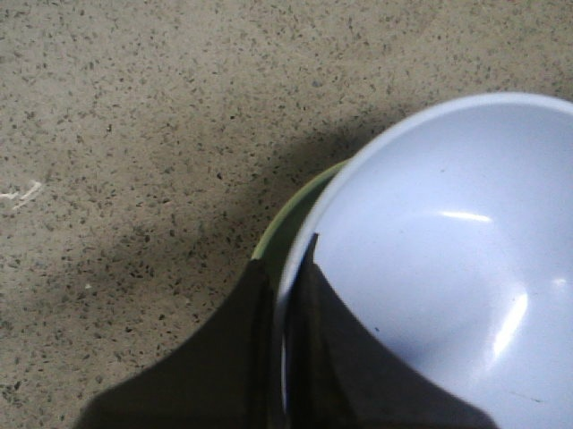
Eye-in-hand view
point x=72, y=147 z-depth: 7.7 in.
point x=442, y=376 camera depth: 6.5 in.
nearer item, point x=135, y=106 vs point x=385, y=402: Point x=385, y=402.
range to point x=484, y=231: 6.6 in.
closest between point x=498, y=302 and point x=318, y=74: Point x=498, y=302.
